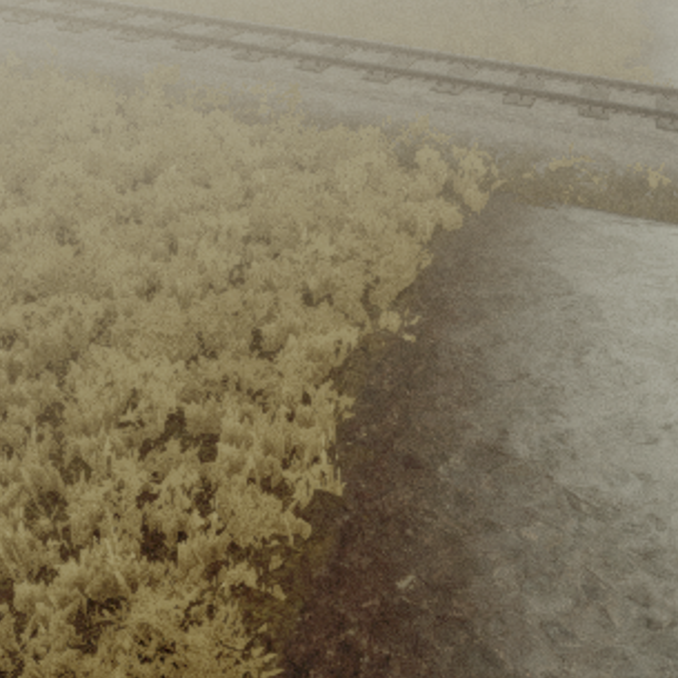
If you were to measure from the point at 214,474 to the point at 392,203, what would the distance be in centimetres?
482

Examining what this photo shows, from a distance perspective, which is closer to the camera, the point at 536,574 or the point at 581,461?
the point at 536,574

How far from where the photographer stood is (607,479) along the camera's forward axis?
6.52m

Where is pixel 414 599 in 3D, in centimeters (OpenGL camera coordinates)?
(59, -185, -559)

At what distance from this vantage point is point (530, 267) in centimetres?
929

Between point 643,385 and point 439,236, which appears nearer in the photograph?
point 643,385

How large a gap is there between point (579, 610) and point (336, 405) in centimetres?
276

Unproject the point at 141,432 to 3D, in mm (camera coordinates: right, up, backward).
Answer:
(-1641, -729, -6495)

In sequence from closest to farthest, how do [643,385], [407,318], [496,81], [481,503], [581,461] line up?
[481,503], [581,461], [643,385], [407,318], [496,81]

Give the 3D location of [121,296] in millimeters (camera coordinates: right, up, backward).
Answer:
(-2347, 525, -8133)

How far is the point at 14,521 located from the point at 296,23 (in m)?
15.9

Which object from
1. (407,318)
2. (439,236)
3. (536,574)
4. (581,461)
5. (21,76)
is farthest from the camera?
(21,76)

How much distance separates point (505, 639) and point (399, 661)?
2.56ft

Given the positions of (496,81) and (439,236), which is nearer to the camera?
(439,236)

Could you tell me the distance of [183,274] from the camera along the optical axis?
808 cm

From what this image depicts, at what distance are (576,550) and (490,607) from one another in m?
0.93

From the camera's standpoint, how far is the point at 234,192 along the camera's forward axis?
10.1 meters

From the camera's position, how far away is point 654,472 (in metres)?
6.60

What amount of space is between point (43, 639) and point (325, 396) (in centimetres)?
271

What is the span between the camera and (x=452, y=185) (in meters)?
11.1

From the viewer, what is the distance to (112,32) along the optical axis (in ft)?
50.0

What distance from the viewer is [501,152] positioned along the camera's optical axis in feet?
37.1

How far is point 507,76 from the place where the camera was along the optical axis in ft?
45.5
